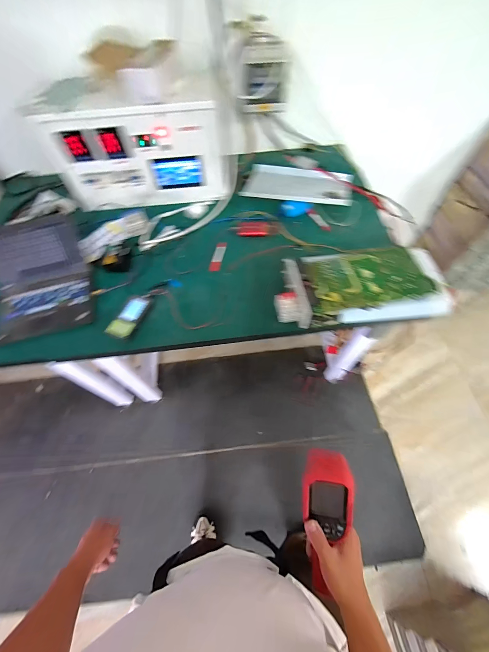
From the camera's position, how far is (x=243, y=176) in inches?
47.32

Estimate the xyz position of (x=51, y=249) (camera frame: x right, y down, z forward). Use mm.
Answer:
(-663, -263, 931)

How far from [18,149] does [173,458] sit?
1704mm

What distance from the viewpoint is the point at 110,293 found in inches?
36.42

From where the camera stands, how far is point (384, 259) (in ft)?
2.915

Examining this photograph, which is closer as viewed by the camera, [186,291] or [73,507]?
[186,291]

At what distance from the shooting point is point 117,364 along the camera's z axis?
4.574ft

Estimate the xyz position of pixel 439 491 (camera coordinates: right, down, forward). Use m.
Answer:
(0.936, 0.793, 1.302)

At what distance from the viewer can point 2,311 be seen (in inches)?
35.79

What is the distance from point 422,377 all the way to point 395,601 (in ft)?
3.322

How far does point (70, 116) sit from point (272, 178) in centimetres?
75.5

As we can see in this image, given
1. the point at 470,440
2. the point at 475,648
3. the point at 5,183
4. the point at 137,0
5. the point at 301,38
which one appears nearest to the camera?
the point at 137,0

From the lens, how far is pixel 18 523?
1.332 metres

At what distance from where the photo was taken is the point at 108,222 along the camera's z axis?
109.3 cm

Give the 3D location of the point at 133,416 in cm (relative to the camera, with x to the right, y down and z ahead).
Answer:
(-62.6, 51.2, 153.6)

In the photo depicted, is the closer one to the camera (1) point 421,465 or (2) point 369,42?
(1) point 421,465

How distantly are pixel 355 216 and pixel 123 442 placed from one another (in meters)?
1.583

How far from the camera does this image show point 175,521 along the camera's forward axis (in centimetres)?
124.7

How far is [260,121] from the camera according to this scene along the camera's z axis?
1.166 meters

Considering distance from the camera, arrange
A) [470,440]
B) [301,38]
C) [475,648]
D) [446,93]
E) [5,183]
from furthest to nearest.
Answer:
[301,38] > [446,93] > [470,440] > [5,183] > [475,648]

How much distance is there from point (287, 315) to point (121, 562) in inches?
51.29

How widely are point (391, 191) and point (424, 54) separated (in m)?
0.719

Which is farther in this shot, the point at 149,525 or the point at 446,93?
the point at 446,93
